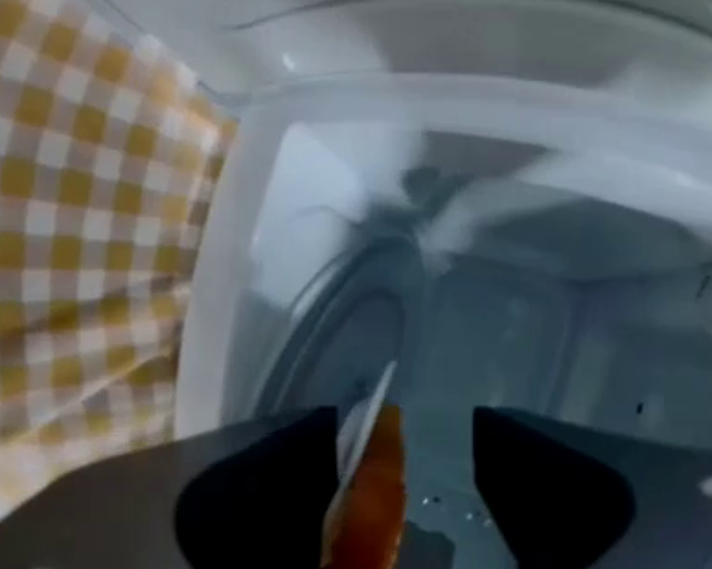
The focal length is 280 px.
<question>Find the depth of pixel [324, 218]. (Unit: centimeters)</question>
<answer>About 12.2 centimeters from the camera.</answer>
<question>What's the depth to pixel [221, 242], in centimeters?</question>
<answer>9.7 centimeters.</answer>
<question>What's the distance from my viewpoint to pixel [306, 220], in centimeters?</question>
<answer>I'd say 11.3 centimeters.</answer>
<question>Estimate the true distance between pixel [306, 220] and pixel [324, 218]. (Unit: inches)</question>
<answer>Around 0.5 inches.</answer>
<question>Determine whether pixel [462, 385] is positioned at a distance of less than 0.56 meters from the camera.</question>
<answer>yep</answer>
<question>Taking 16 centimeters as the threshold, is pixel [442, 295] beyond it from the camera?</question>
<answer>yep</answer>
